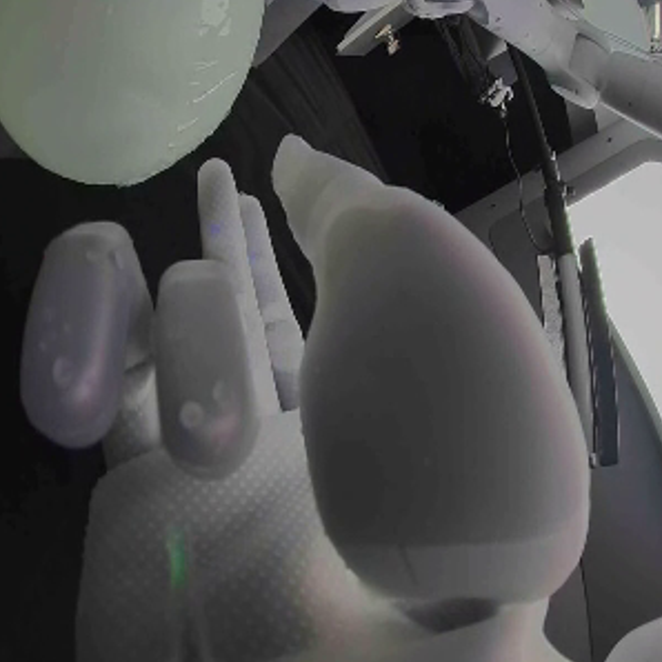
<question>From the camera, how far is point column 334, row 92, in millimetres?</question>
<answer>2105</answer>
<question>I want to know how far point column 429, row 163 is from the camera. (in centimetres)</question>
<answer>261.2</answer>
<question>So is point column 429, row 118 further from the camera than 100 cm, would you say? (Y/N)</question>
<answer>Y</answer>
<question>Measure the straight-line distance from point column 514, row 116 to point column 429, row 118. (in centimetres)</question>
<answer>81.2</answer>
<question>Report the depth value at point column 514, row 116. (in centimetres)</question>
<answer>210.5</answer>
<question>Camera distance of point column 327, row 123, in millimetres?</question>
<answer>1779</answer>
